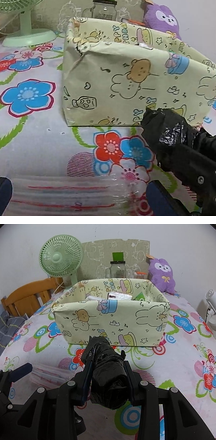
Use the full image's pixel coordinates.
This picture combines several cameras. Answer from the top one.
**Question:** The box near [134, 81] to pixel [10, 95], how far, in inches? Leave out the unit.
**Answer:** 7

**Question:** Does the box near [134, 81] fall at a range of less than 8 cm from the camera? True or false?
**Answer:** False.

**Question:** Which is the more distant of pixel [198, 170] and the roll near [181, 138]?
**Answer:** roll near [181, 138]

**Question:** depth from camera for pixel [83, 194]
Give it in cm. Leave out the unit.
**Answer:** 12

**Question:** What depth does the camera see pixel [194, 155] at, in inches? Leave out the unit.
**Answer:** 4

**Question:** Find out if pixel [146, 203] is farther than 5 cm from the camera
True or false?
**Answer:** True.

